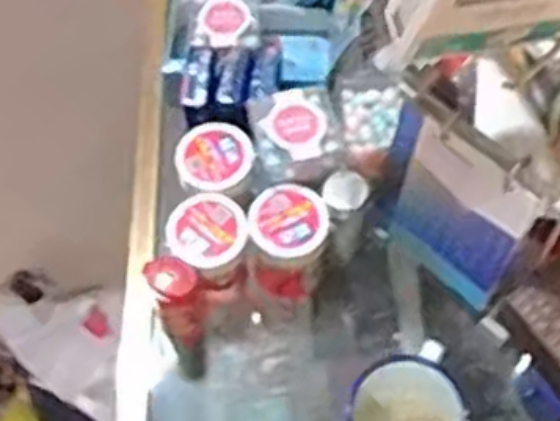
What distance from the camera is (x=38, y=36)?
7.751 feet

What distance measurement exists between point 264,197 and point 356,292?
43.6 centimetres

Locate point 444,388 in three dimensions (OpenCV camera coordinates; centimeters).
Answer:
(10.7, 11.5, 66.5)

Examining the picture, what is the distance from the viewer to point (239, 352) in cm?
113.5

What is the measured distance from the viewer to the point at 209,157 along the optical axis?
0.707 metres

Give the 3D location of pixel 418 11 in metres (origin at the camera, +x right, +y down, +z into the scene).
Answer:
(0.075, -0.107, 0.538)

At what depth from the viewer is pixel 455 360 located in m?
1.033

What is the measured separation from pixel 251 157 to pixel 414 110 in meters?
0.146

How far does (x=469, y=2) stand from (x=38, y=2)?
1.965 meters

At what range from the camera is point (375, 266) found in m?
1.103

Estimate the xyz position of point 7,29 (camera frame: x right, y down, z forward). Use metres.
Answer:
(-0.644, -0.427, 2.334)

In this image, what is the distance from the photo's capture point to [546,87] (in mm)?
785

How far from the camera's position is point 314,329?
3.688ft

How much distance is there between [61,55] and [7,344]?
39.74 inches

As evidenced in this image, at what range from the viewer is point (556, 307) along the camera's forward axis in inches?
25.03

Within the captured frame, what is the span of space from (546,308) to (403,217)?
0.122m

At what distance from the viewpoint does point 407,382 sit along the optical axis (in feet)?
2.269
